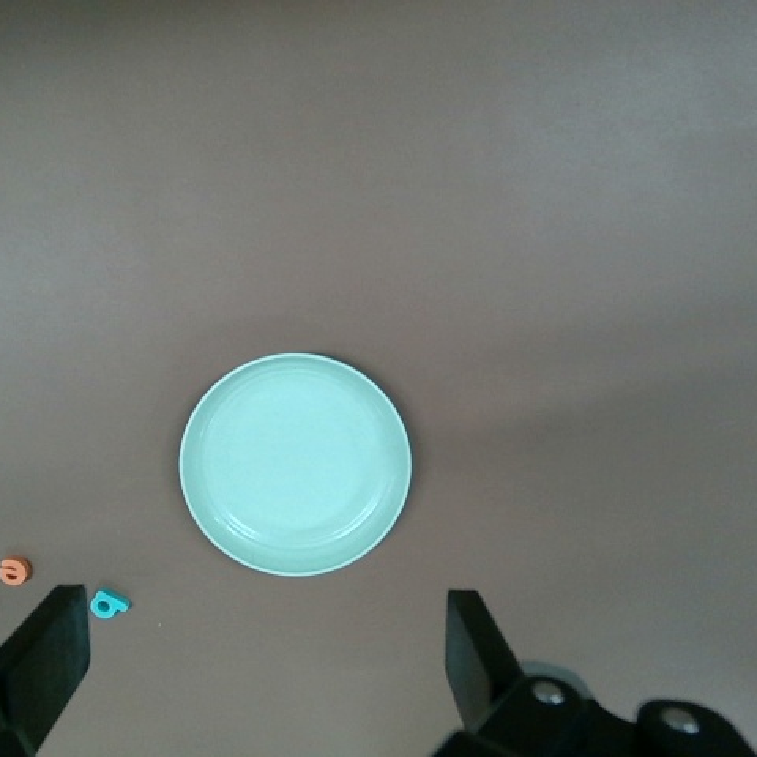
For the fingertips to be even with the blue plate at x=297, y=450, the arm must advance 14.7 in.
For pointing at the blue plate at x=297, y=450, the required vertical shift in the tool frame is down.
